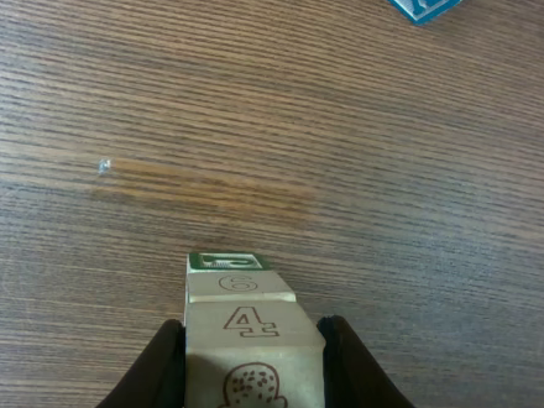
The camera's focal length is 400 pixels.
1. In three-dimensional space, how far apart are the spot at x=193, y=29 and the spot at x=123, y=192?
71 mm.
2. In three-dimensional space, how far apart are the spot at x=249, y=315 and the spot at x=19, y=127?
118 mm.
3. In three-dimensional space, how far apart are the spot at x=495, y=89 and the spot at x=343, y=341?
163 mm.
